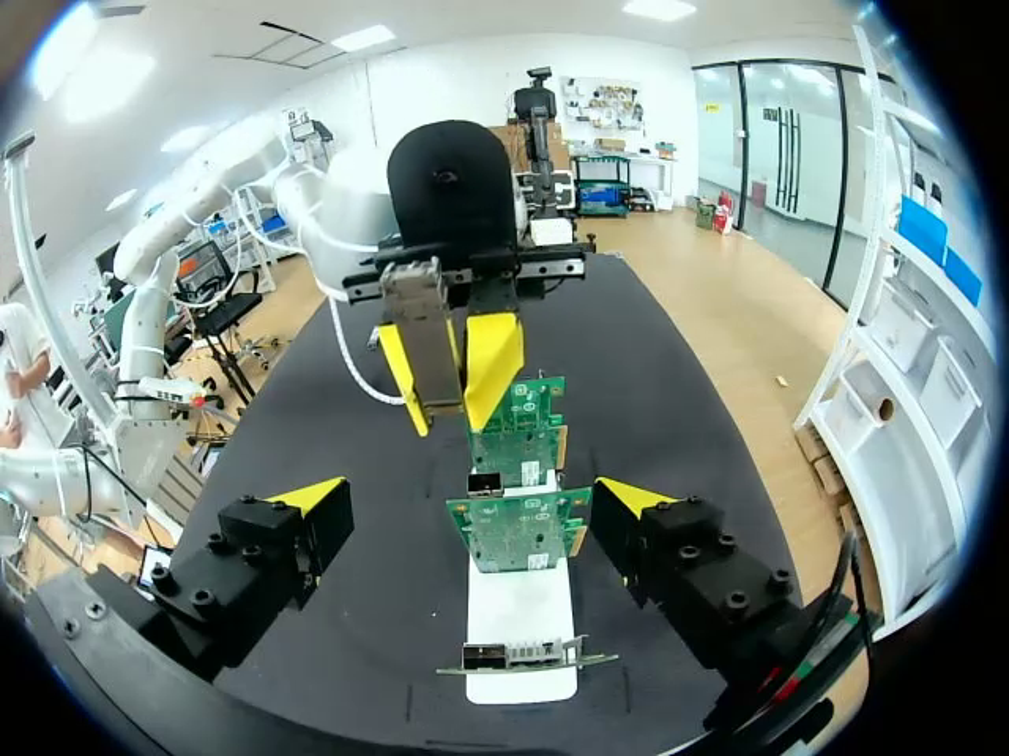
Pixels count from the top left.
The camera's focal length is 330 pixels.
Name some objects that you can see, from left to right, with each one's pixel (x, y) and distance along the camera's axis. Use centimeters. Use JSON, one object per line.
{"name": "green circuit board", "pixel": [513, 533], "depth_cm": 15.8}
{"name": "green circuit board", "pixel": [524, 440], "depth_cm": 22.5}
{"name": "blue storage bin", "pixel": [603, 194], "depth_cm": 330.4}
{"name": "tool pegboard", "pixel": [607, 107], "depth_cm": 291.8}

